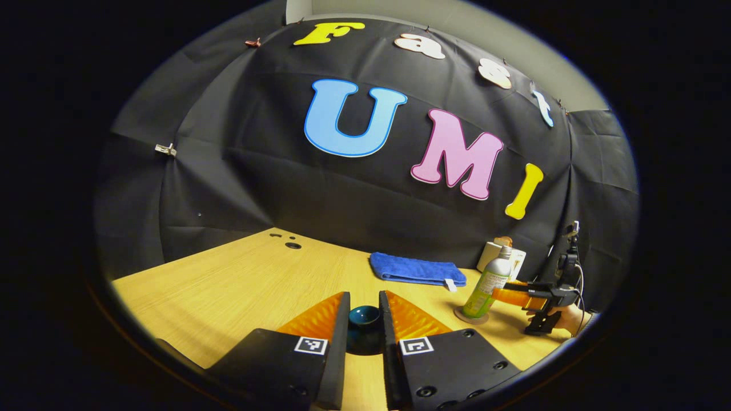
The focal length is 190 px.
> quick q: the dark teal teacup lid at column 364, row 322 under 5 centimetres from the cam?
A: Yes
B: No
B
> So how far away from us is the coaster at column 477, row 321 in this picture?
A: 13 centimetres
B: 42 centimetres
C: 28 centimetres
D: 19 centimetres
C
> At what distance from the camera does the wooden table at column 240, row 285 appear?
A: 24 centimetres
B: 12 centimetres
A
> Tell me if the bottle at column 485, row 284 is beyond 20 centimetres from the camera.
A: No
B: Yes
B
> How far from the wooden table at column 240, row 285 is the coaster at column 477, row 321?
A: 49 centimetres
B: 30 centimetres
A
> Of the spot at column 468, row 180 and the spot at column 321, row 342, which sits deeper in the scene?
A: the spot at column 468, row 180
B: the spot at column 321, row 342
A
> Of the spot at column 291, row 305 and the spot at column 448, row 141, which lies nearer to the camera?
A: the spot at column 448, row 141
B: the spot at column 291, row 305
B
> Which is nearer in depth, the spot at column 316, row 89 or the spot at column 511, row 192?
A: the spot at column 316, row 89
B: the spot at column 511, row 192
A
